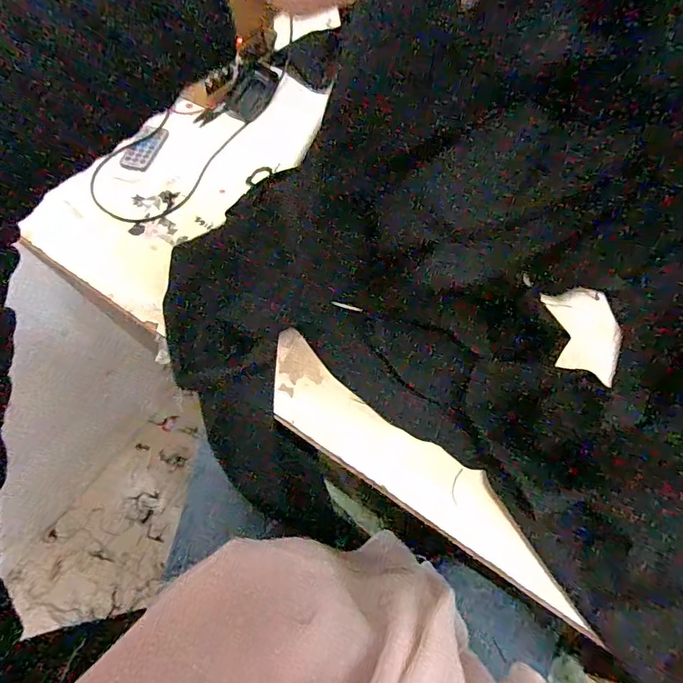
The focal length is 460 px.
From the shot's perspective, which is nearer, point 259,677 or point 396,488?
point 259,677

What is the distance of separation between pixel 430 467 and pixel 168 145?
1.750 ft

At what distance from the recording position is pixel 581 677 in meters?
0.95

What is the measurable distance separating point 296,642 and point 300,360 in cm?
31.6

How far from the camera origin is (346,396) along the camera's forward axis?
483 mm

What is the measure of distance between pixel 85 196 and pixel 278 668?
57.2cm

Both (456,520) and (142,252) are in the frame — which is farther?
(142,252)

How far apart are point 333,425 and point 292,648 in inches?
10.72

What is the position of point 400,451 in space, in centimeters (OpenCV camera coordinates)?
(5.7, 10.7, 46.0)

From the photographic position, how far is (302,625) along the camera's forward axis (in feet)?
0.68

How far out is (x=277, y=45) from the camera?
700mm

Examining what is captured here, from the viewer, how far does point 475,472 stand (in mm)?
454

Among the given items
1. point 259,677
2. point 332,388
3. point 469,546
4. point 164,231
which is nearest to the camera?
point 259,677

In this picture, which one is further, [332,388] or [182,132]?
[182,132]

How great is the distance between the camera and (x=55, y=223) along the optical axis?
0.53m

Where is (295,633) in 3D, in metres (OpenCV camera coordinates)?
(-0.020, 0.124, 0.202)

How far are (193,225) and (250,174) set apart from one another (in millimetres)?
111

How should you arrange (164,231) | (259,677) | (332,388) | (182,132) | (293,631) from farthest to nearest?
(182,132) → (164,231) → (332,388) → (293,631) → (259,677)

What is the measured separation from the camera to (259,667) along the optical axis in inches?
7.09

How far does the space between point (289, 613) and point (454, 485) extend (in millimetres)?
273

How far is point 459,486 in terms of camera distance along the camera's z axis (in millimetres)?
447

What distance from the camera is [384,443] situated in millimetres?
462

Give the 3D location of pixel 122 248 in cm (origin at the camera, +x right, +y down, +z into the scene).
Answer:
(-26.4, -11.3, 53.4)
